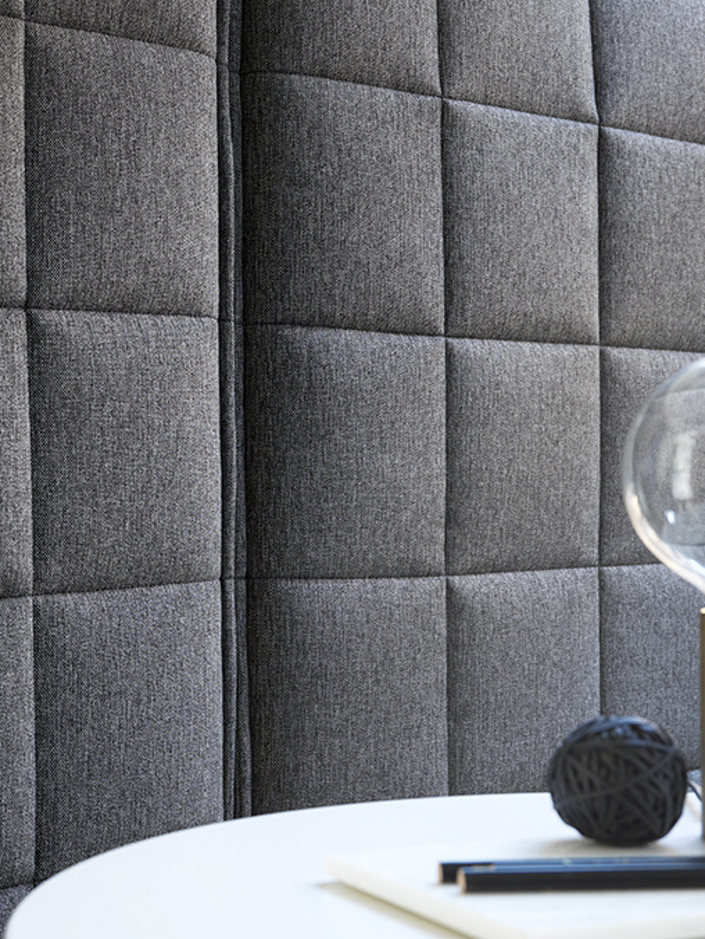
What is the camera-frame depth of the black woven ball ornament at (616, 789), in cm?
83.6
